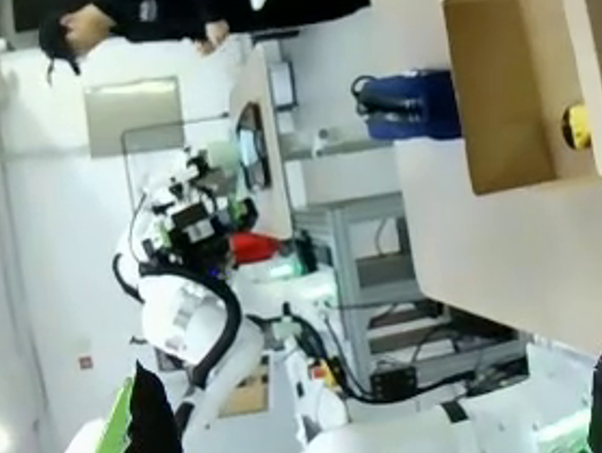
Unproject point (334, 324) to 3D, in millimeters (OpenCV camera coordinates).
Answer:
(103, 309, 2477)

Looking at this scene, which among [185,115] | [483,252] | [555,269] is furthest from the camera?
[185,115]

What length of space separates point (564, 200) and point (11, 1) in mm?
6202

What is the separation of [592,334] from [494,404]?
31.6 cm

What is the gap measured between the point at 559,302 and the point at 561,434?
0.284 metres

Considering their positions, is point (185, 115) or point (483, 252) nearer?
point (483, 252)

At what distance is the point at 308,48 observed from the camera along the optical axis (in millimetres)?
5533

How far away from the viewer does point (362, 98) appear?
0.932 meters

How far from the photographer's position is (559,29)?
0.653 m

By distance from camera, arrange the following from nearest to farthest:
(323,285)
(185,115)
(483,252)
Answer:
(483,252) < (323,285) < (185,115)

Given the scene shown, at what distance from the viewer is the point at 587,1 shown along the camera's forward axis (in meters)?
0.456

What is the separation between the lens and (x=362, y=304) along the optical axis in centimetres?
242.5

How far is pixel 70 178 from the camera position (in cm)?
614.2

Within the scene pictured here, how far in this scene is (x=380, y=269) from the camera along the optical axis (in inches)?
102.37

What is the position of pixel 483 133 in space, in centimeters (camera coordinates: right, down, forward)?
(16.3, -8.2, 68.5)

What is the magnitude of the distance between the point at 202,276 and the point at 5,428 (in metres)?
4.389

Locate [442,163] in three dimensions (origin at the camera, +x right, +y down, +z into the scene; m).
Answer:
(0.182, -0.080, 0.999)

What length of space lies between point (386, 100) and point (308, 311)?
1768 mm

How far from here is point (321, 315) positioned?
2.516 meters

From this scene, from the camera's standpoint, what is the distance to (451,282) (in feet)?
3.466

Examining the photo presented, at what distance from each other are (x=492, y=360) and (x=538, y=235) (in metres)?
1.897

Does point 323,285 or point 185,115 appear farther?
point 185,115
